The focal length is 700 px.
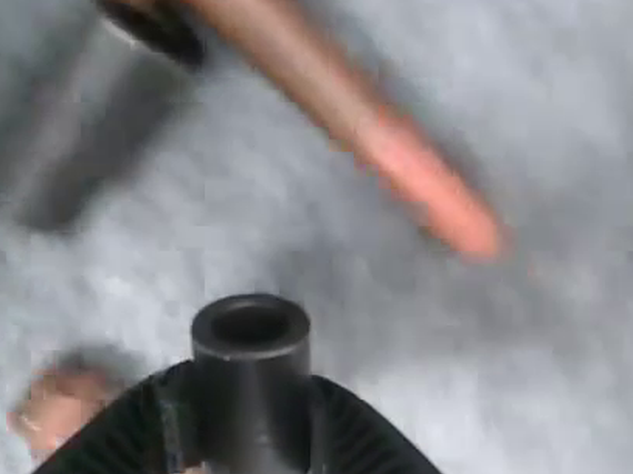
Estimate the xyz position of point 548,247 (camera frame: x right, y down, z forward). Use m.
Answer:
(0.039, 0.002, 0.119)

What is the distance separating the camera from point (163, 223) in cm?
11.8

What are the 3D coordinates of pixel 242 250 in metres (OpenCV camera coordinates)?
(-0.013, 0.002, 0.120)

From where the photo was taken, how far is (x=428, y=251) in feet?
0.39

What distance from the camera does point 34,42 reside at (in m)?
0.10

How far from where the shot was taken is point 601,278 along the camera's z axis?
0.12 meters

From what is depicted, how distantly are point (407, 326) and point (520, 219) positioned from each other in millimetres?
29

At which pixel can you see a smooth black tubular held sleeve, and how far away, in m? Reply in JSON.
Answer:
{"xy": [249, 353], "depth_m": 0.104}

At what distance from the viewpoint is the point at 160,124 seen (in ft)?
0.32

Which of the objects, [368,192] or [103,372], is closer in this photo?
[368,192]

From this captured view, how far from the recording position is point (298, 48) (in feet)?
0.30

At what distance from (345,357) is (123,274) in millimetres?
44

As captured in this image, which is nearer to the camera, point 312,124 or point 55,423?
point 312,124

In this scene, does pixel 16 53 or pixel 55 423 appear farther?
pixel 55 423

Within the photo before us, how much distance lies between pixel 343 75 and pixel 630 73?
0.138ft

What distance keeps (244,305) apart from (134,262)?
0.02 m

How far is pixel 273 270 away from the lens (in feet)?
0.40

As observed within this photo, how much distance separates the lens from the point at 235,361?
0.342ft
